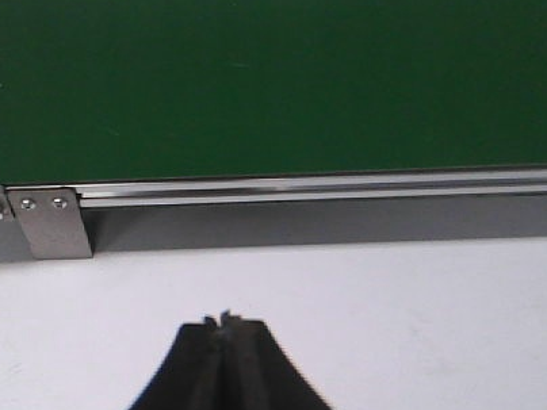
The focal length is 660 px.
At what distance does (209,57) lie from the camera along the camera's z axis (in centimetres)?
38.0

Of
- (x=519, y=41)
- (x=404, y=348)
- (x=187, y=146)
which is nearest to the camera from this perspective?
(x=187, y=146)

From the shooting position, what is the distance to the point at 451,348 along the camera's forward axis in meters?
0.368

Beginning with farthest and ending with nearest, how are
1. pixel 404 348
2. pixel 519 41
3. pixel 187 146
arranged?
pixel 519 41
pixel 404 348
pixel 187 146

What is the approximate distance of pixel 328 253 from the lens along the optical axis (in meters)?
0.395

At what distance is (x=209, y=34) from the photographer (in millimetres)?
391

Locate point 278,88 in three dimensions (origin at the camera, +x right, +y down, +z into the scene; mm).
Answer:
(2, -65, 370)

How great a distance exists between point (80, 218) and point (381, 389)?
181 mm

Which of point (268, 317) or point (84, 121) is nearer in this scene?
point (84, 121)

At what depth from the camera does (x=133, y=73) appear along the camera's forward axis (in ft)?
1.209

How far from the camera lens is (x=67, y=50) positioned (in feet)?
1.230

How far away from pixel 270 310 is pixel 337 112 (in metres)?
0.115

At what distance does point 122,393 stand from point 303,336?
102 millimetres

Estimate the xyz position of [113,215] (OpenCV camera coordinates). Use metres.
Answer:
(-0.097, 0.007, 0.396)

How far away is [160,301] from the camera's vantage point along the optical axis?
1.208 feet

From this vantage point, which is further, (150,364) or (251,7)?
(251,7)

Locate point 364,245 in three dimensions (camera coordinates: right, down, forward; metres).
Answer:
(0.054, 0.024, 0.400)

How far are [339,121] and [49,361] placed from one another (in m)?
0.201

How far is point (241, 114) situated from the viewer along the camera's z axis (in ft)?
1.174

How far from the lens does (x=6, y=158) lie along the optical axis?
32.9 centimetres

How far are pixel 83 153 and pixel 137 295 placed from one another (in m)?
0.087

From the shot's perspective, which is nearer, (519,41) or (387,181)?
(387,181)

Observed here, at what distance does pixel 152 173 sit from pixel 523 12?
24.8 centimetres
